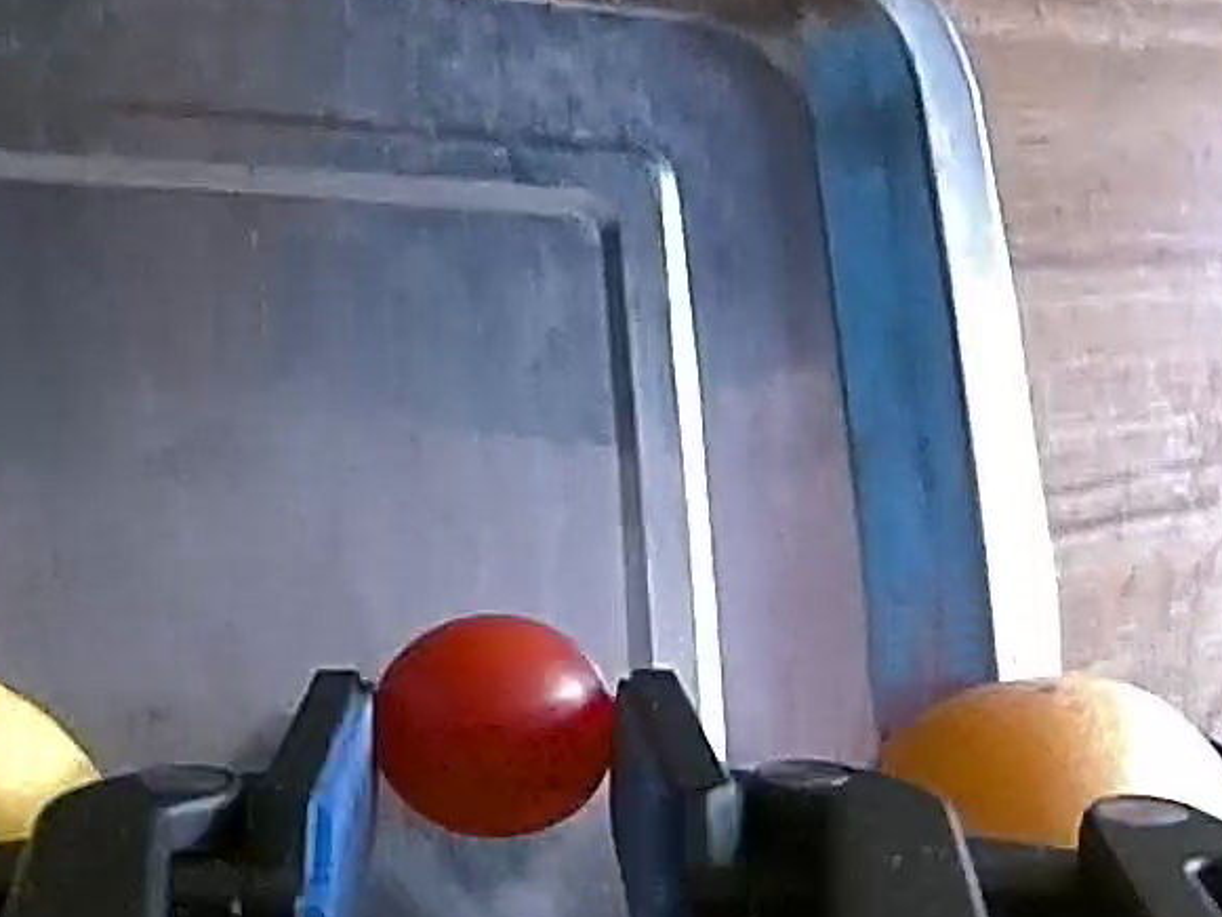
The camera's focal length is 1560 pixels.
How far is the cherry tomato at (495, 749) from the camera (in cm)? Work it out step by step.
Real size: about 2.1 cm
Edges: (495, 615), (495, 838)
Apparent size = 838 - 615 = 223 px
Depth = focal length * real size / apparent size = 1560 * 2.1 / 223 = 14.7 cm
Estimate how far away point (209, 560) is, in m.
0.180
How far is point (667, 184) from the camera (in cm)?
21.3
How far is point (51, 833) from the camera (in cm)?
8.9
